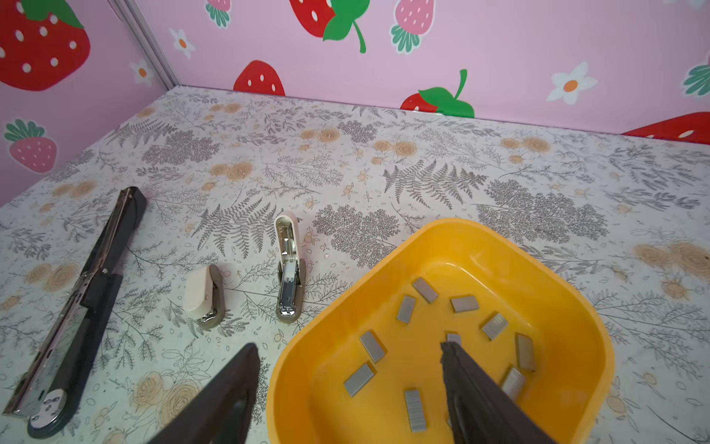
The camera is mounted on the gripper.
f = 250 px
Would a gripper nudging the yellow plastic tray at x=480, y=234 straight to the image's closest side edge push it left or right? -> Right
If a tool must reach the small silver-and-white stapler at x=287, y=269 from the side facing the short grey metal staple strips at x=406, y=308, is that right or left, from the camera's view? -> Right
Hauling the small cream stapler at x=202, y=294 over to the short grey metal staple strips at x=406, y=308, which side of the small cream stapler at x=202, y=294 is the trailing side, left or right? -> Left
